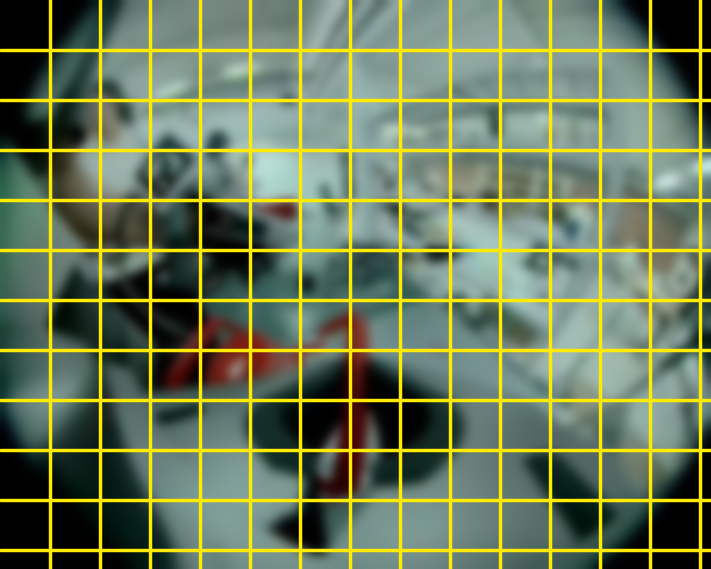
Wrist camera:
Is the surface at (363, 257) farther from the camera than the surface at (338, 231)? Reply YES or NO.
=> NO.
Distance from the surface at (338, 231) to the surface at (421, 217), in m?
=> 1.8 m.
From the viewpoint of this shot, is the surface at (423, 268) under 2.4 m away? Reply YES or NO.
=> YES.
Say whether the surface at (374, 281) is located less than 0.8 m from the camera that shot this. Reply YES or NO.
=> NO.
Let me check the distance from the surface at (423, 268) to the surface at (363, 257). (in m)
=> 0.8 m.
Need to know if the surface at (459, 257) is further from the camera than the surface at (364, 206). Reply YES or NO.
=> NO.
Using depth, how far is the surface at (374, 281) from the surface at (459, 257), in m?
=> 0.8 m.
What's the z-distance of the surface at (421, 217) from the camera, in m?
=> 1.8 m.
